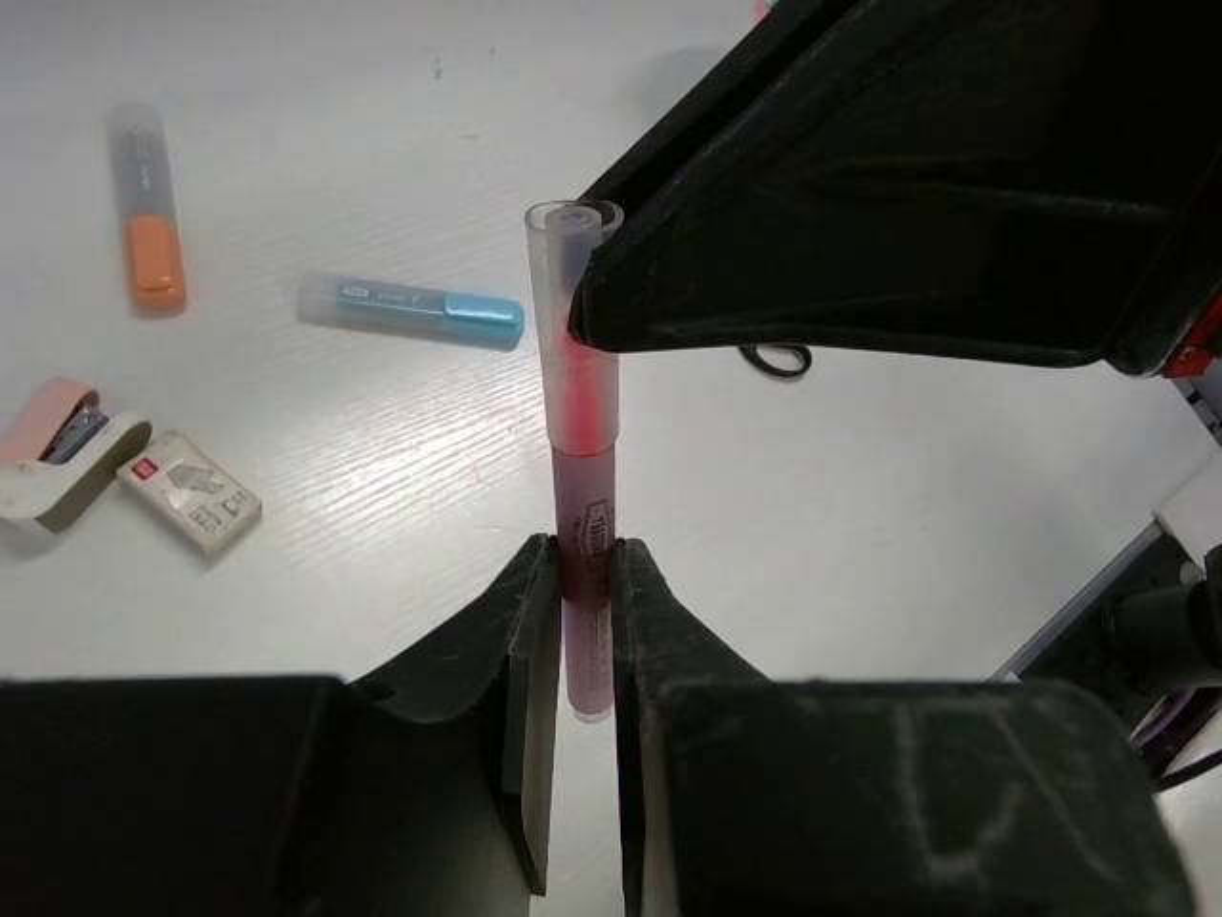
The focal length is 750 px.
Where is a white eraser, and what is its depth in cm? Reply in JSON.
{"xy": [188, 488], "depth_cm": 32.7}
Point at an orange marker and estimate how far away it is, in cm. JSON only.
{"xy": [134, 125], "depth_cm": 39.0}
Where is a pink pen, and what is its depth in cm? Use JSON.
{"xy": [562, 230], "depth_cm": 9.9}
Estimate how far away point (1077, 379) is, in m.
0.582
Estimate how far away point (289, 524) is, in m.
0.350
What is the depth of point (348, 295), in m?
0.386
